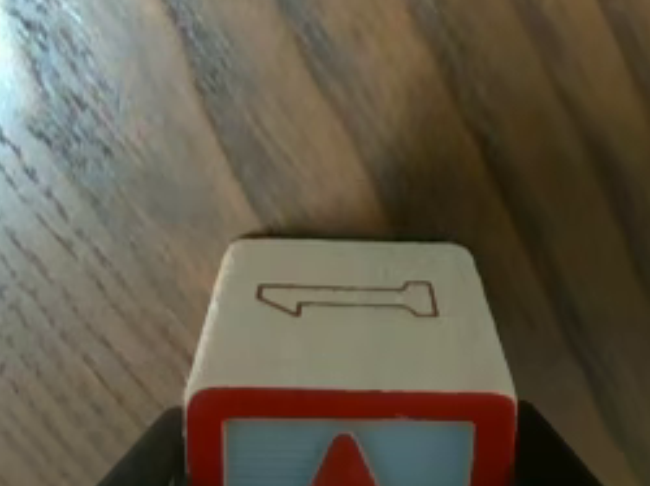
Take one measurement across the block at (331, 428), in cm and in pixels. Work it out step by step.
Actual span ≈ 3.0 cm
Endpoints: (185, 428), (513, 428)
Span in pixels = 513 - 185 = 328 px
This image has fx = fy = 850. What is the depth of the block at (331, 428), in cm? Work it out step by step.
Distance = focal length × actual span / span in pixels = 850 × 3.0 / 328 = 7.8 cm
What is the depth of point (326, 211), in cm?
10.2
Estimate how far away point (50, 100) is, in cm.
9.7
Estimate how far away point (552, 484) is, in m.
0.073
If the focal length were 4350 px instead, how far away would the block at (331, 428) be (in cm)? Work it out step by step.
Distance = focal length × actual span / span in pixels = 4350 × 3.0 / 328 = 39.8 cm
